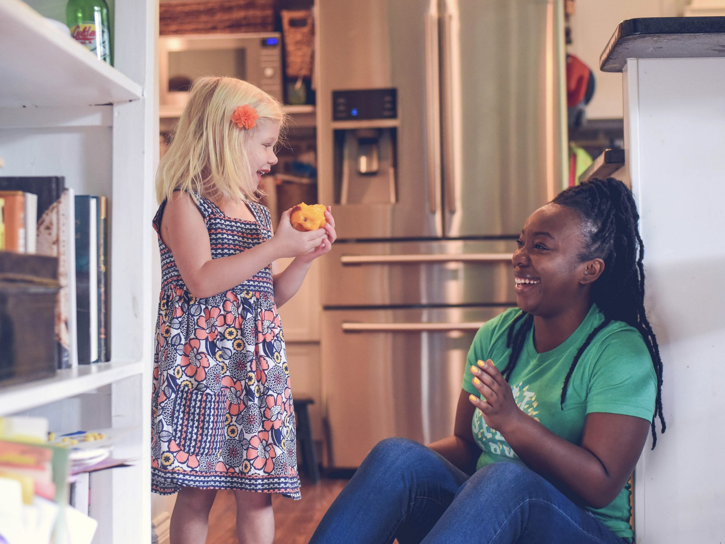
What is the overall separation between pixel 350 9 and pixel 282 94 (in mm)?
563

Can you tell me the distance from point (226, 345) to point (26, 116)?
0.51 meters

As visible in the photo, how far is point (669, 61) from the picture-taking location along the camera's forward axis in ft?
3.91

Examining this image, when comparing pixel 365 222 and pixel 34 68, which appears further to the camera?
pixel 365 222

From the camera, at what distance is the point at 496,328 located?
4.50ft

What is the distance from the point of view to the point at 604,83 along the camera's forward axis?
297 centimetres

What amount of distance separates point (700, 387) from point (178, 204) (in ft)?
3.28

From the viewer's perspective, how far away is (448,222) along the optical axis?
2.58 m

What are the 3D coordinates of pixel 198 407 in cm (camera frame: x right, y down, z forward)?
(-30, 24, 121)

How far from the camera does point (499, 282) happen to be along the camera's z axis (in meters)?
2.55

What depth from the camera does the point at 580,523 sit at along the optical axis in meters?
1.03

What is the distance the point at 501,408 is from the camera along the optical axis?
3.39 ft

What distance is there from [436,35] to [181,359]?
1818mm

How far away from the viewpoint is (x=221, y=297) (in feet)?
4.15

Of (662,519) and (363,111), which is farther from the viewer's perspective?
(363,111)

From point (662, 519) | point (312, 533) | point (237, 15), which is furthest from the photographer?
point (237, 15)

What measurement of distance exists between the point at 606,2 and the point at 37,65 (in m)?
2.81

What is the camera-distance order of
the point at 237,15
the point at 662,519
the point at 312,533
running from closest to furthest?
the point at 662,519
the point at 312,533
the point at 237,15

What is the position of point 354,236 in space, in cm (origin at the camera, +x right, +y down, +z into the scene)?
(-3, -14, 260)

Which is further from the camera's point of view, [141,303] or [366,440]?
[366,440]

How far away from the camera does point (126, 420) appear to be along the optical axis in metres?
0.94

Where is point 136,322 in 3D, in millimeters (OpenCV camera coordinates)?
(-304, 68, 908)

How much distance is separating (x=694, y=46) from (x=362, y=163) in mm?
1619
